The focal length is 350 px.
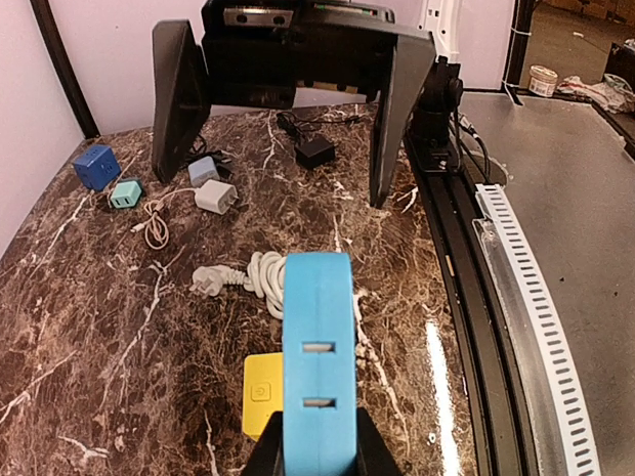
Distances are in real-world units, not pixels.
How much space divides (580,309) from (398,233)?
0.241m

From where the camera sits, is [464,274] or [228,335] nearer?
[228,335]

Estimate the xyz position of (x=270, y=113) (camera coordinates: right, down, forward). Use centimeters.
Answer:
(-9.1, -24.5, 65.6)

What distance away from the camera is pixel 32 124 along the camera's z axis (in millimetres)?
555

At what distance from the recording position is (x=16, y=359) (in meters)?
0.320

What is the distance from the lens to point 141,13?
0.564 meters

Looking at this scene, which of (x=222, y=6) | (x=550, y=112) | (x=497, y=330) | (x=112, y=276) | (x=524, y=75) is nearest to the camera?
(x=222, y=6)

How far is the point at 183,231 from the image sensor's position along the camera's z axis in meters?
0.451

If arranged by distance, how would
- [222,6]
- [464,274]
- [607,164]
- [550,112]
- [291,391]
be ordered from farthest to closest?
[550,112], [607,164], [464,274], [222,6], [291,391]

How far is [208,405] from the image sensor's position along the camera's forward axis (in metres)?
0.293

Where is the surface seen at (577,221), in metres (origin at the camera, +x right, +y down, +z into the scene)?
(0.369, -0.023, 0.405)

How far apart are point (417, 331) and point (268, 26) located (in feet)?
0.966

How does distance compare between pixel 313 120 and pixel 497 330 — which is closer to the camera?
pixel 497 330

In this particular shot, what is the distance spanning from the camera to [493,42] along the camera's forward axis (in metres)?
0.603

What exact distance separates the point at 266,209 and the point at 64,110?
633 millimetres

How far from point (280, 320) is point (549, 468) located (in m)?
0.304

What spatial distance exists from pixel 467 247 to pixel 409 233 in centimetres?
7.5

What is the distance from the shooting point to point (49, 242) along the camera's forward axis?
462 millimetres

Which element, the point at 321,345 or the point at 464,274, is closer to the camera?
the point at 321,345

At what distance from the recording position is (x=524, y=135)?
21.74 inches

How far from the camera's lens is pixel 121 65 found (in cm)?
64.7

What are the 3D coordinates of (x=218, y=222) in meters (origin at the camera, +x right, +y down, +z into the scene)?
(-0.132, -0.021, 0.457)
